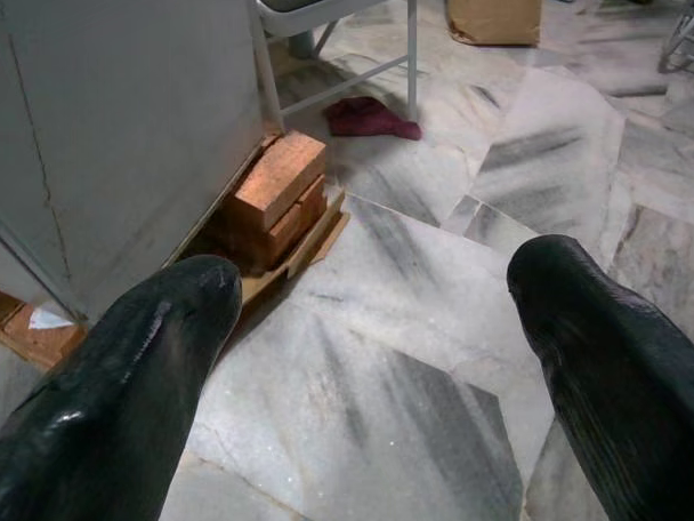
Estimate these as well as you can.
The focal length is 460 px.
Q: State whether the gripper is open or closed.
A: open
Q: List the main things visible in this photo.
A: bricks, cardboard, maroon cloth, chair, cardboard box, white panel, marble floor, gripper fingers
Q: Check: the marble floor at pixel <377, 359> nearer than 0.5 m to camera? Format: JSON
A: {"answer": false}
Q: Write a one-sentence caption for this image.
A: Two dark gripper fingers reach over a marble floor beside stacked bricks, with a maroon cloth lying near a chair.
